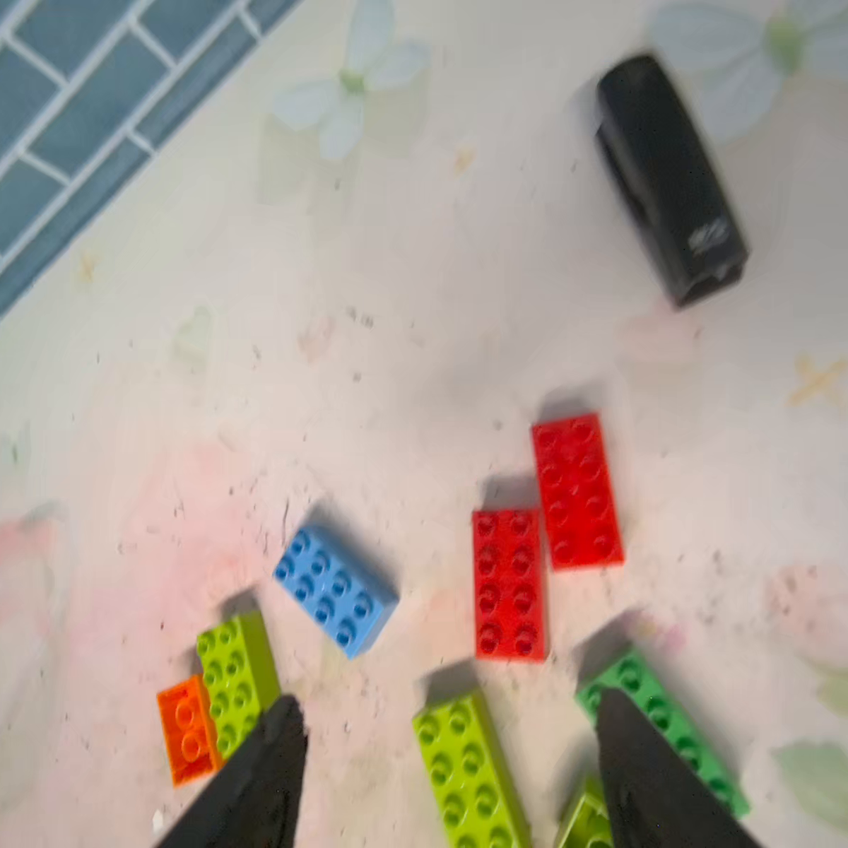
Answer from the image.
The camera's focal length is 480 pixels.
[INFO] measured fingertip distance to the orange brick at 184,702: 0.252 metres.
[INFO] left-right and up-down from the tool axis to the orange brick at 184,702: 0.149 metres to the left; 0.165 metres down.
